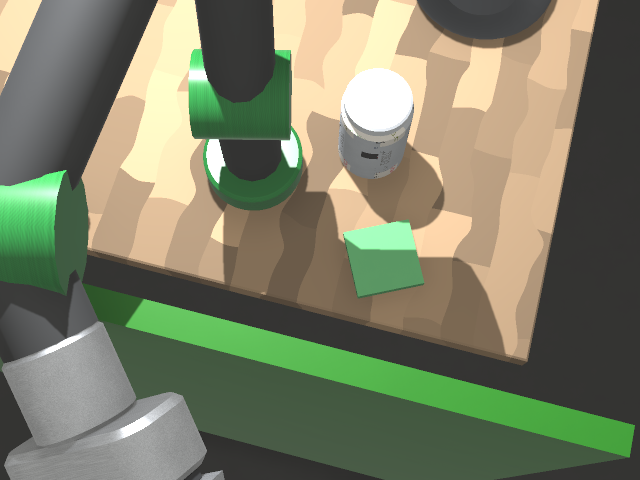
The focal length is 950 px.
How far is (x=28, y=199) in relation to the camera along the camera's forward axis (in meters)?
0.514

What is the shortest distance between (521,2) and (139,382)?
577mm

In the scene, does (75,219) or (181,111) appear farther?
(181,111)

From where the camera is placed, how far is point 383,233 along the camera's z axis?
959 millimetres

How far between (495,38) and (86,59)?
0.593 metres

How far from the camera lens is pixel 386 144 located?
0.890m

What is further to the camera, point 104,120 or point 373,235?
point 373,235

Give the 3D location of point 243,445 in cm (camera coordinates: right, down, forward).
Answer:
(-13.3, 35.6, 164.7)

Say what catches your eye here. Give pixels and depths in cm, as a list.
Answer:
- jar (375,123): 86.4 cm

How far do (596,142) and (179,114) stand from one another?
104.7cm

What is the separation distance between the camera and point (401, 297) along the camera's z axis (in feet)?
3.123

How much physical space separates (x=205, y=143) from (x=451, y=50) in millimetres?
287

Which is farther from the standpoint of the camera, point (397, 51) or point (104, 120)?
point (397, 51)

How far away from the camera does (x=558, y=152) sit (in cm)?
99.5

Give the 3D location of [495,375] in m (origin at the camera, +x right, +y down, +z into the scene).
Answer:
(0.311, 0.240, 1.682)

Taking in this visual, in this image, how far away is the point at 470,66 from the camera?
3.351ft

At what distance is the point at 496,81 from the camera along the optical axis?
3.336 feet

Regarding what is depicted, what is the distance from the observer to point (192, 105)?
78.4cm
